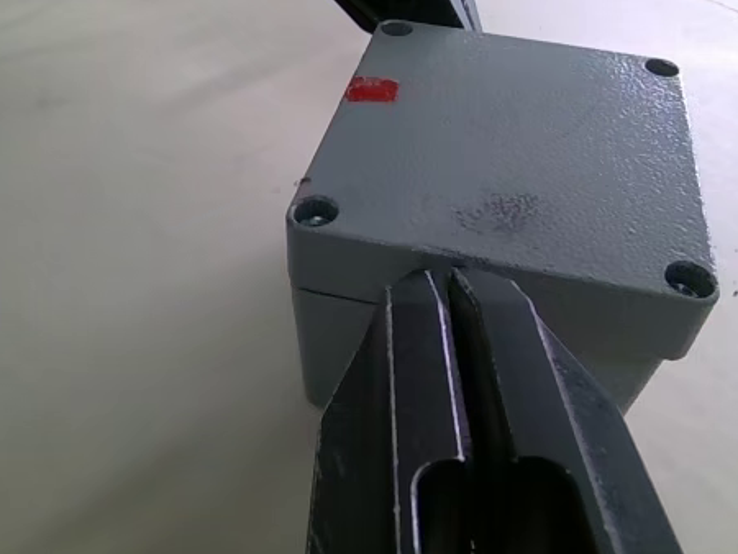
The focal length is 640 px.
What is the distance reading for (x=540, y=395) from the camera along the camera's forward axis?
6.7 centimetres

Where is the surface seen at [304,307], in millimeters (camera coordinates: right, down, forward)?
(-12, 6, 117)

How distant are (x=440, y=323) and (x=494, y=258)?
18mm

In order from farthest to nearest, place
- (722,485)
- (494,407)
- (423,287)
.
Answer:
(722,485) > (423,287) > (494,407)

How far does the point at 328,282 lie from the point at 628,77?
0.08 metres

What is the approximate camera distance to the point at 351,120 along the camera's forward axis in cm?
12.2

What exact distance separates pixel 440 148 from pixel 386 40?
41 millimetres

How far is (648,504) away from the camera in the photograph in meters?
0.06

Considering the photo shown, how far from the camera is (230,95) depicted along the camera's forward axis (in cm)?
22.2

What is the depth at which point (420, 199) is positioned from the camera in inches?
4.17

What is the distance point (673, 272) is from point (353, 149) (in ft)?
0.19

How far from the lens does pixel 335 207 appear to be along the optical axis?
0.11 metres

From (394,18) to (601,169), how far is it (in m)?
0.07

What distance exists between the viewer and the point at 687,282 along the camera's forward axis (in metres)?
0.10

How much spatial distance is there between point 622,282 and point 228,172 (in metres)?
0.13

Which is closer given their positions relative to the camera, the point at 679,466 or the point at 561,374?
the point at 561,374

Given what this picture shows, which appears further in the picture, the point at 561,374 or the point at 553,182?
the point at 553,182

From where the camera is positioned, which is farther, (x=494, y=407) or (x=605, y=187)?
(x=605, y=187)

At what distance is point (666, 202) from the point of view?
0.11 metres

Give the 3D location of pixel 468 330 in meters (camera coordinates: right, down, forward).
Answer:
(0.014, 0.007, 0.087)

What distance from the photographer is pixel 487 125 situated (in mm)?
121

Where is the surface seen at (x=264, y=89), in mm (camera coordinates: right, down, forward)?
(-37, -67, 226)

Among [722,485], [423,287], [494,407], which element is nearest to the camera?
[494,407]
